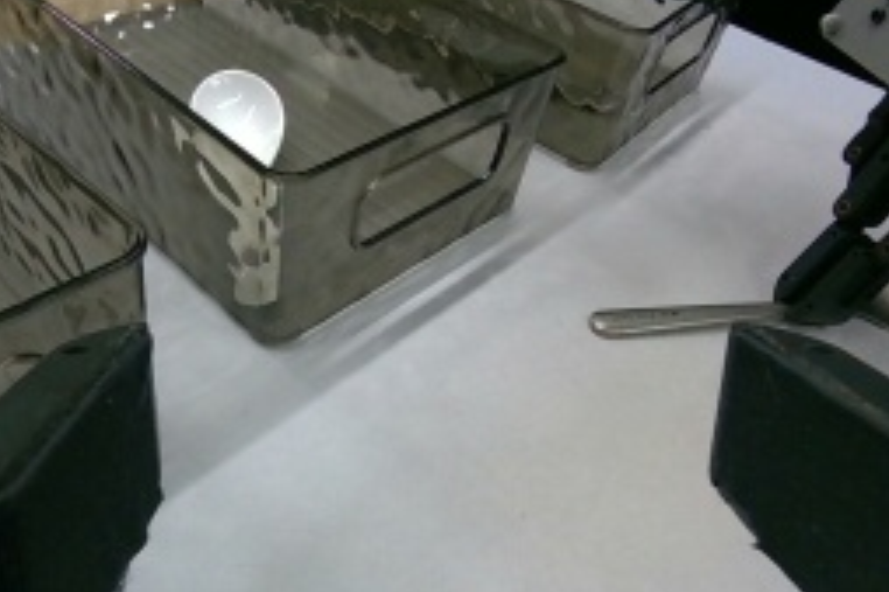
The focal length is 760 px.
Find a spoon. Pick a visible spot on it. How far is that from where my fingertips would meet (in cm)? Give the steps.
Where the fingertips would meet: at (442, 362), depth ≈ 11.4 cm
Spoon: at (236, 99), depth ≈ 34.9 cm
Forward = object depth - fingertip depth = 34.9 - 11.4 = 23.5 cm
Right of the fingertips ≈ -7.5 cm
Down from the fingertips ≈ -10.5 cm
Distance = √(forward² + right² + down²) = √(23.5² + (-7.5)² + (-10.5)²) = 26.8 cm
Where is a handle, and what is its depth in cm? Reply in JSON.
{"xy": [670, 320], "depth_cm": 31.1}
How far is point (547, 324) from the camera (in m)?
0.304
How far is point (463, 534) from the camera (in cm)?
23.4
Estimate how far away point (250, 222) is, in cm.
24.2
